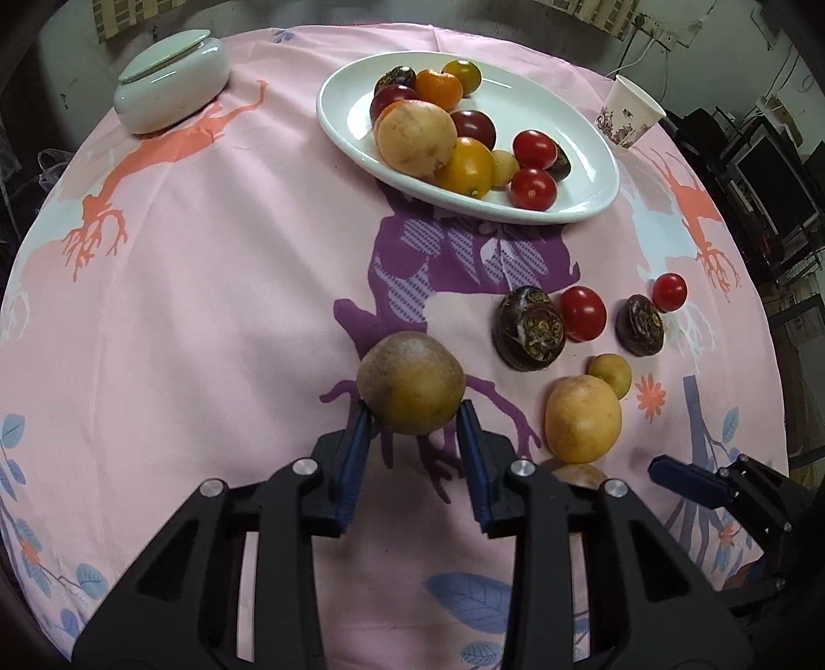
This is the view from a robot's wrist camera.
camera proximity the oval plate vs the yellow round fruit near 582,415: The yellow round fruit
3D distance between the oval plate near 514,101 and the yellow round fruit near 582,415: 311 millimeters
distance from camera to the brownish round fruit near 411,382: 108 millimeters
